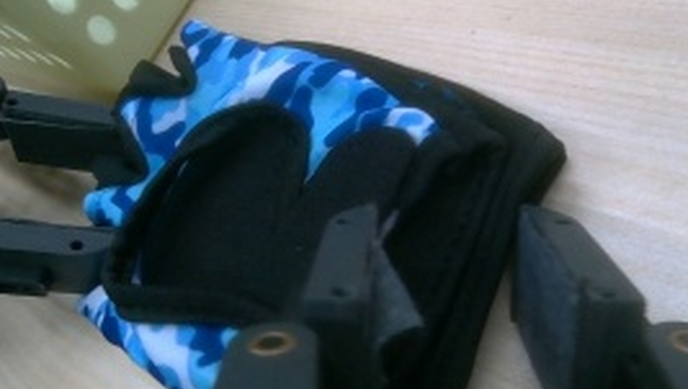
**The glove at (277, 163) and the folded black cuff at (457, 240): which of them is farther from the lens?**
glove

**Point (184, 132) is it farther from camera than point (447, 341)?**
Yep.

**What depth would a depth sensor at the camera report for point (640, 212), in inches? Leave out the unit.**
4.1

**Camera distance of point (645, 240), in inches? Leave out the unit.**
4.0

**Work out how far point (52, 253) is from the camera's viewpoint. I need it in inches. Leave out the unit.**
5.7

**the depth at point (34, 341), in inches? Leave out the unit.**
7.1

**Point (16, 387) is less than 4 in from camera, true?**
Nope.

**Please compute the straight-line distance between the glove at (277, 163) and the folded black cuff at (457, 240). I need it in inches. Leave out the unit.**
1.7

